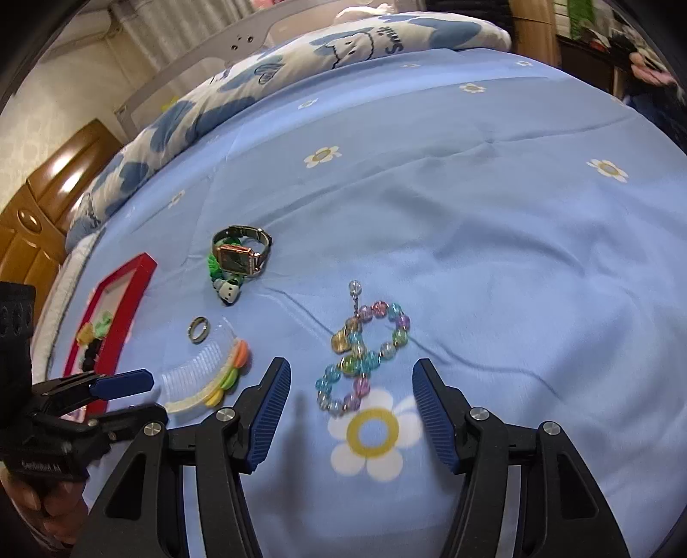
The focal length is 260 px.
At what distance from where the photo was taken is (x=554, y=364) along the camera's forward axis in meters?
0.09

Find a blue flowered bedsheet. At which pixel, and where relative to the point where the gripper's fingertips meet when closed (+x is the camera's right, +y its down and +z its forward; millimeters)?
(472, 215), offset (87, -93, 38)

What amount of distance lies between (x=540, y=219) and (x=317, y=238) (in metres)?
0.17

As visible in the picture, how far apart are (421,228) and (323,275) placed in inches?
3.01

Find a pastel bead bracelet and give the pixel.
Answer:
(365, 352)

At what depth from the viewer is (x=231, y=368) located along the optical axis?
6.10 inches

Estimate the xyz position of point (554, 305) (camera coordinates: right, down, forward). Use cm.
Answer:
(11.2, 0.6, 11.2)

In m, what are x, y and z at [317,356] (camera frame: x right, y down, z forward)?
(-0.019, 0.036, 0.149)

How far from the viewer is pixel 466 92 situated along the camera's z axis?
31.0 cm

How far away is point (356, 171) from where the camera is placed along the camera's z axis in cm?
24.8

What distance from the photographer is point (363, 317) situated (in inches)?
6.02

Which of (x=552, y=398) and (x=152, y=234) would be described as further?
(x=152, y=234)

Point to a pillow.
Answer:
(301, 56)

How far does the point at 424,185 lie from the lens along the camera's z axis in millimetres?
203

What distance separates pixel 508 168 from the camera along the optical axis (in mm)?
186

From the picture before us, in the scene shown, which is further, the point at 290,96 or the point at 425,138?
the point at 290,96

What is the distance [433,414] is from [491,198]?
16.4cm

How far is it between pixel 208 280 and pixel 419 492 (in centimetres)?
24.2

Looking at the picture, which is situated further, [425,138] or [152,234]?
[152,234]

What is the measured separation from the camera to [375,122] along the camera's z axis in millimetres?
307
